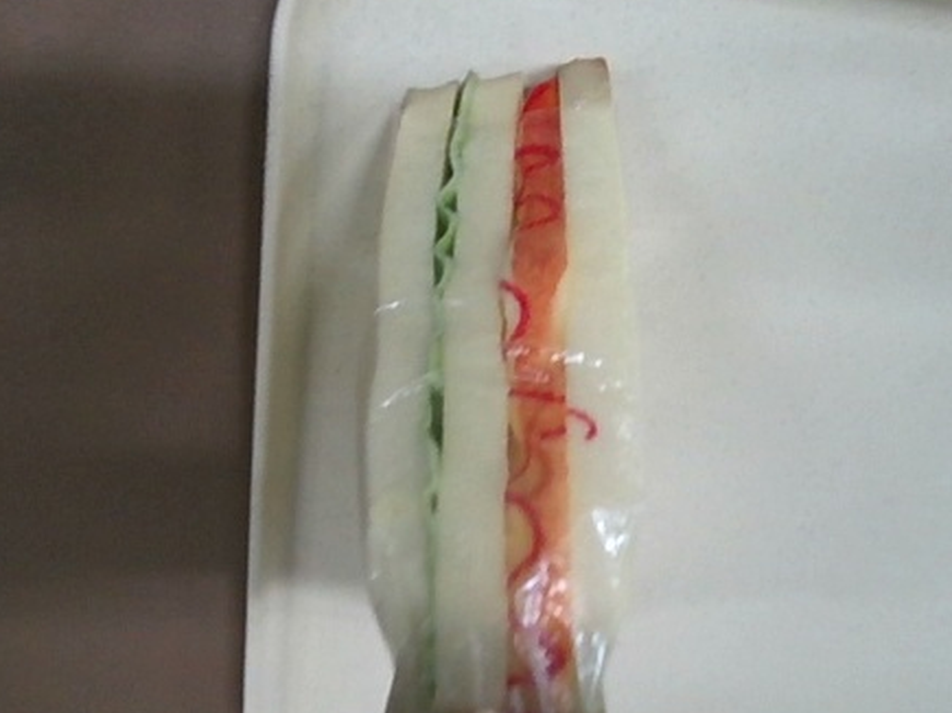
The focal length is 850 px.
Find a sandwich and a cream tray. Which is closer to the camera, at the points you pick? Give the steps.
Sandwich: at (500, 416), depth ≈ 13.2 cm
Cream tray: at (883, 370), depth ≈ 23.4 cm
Comparison: 13.2 < 23.4
Closer to the camera: sandwich
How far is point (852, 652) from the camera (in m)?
0.279
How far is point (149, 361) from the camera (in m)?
0.217
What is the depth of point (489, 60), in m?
0.191
